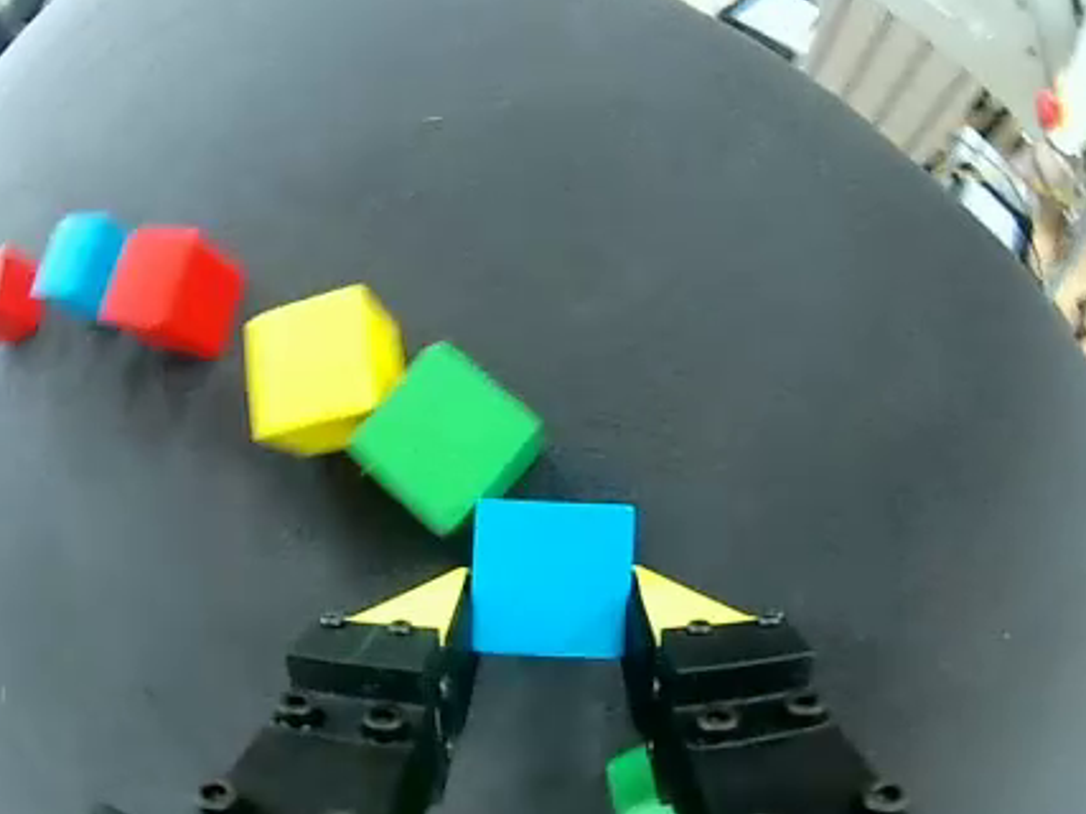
Cutting the print down the middle and keeping only the right piece, would you still have most of the yellow cube at (x=324, y=354)? Return JSON. Answer: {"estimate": "no"}
To help a person at the camera spot the blue cube at (x=550, y=558), should I tell them it's right or left of the red cube at (x=176, y=286)? Return JSON. Answer: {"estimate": "right"}
Would 'it's to the left of the blue cube at (x=550, y=558)' be a correct hint for locating the red cube at (x=176, y=286) in this photo? Return JSON. Answer: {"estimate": "yes"}
